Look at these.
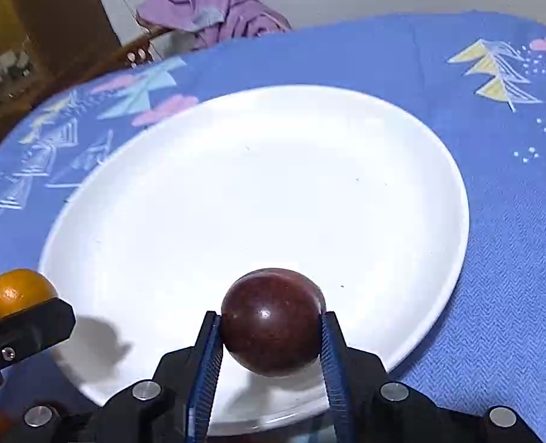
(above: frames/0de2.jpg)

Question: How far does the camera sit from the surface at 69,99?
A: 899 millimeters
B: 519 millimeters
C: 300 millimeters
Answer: B

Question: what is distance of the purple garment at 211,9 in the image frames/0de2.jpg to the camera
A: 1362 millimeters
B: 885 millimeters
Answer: B

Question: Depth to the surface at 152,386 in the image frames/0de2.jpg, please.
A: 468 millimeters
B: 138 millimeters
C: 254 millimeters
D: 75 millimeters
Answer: D

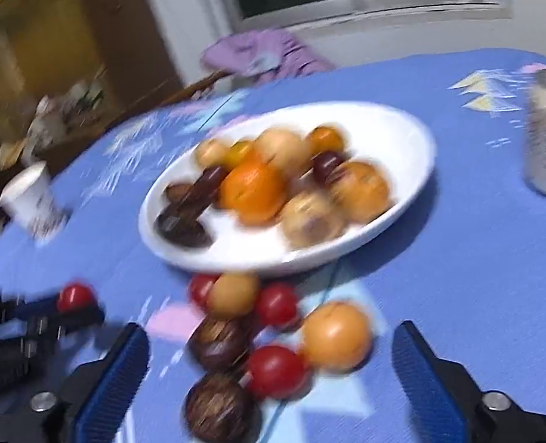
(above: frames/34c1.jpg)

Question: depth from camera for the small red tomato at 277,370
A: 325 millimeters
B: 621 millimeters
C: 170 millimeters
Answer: C

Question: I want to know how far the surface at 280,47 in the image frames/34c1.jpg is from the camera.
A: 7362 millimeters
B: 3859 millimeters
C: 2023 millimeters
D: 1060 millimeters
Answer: D

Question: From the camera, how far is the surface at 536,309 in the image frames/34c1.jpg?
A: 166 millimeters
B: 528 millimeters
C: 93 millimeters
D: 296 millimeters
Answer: A

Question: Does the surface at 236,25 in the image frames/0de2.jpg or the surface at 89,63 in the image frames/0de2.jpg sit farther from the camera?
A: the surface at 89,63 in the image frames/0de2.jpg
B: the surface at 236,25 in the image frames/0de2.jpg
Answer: A

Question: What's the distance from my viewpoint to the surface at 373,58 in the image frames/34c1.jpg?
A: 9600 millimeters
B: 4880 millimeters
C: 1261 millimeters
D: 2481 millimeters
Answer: C

